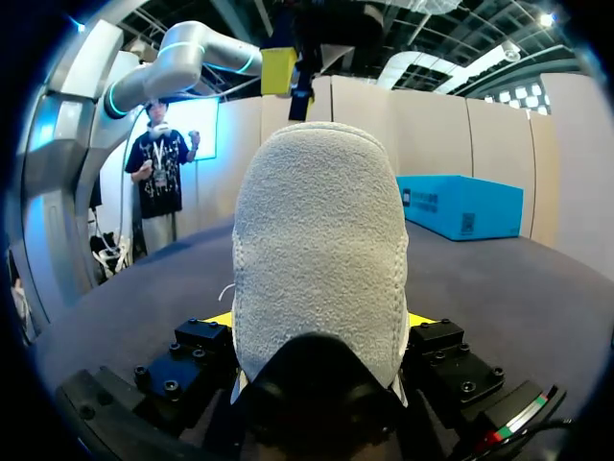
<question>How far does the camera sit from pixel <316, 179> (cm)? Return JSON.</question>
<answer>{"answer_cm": 7.0}</answer>
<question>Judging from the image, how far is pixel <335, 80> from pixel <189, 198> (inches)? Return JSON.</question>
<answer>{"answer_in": 66.8}</answer>
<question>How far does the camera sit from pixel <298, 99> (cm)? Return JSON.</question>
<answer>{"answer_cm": 19.8}</answer>
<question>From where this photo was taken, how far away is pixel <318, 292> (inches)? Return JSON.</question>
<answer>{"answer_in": 2.5}</answer>
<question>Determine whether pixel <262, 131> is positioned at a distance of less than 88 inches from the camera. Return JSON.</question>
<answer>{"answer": true}</answer>
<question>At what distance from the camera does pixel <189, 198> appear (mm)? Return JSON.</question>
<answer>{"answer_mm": 1586}</answer>
